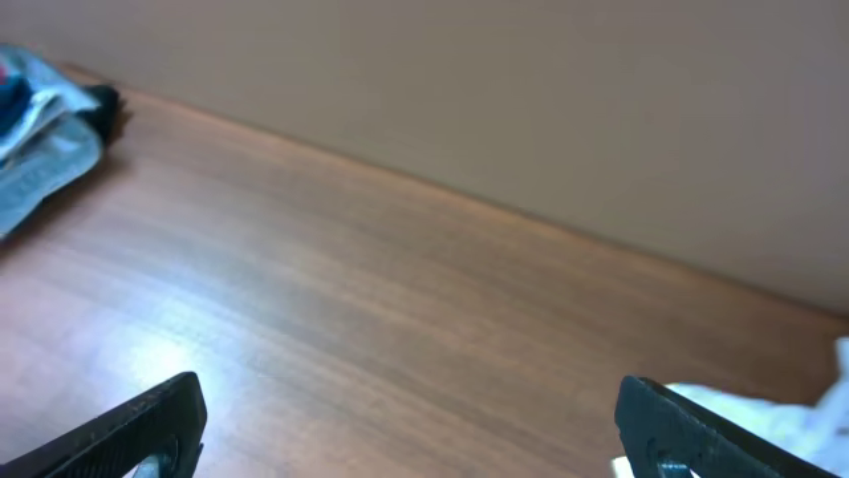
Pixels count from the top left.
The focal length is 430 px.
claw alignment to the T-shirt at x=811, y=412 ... 323 millimeters right; 207 millimeters down.
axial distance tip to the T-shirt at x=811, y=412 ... 193 millimeters.
